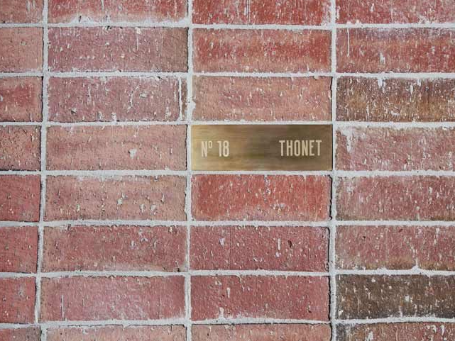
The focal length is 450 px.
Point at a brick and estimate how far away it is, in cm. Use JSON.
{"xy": [114, 248], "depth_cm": 69.7}
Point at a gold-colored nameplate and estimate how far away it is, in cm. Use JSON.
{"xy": [260, 147], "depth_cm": 69.3}
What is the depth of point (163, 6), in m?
0.70
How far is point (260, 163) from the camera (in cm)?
69.4
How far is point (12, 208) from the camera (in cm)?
69.4
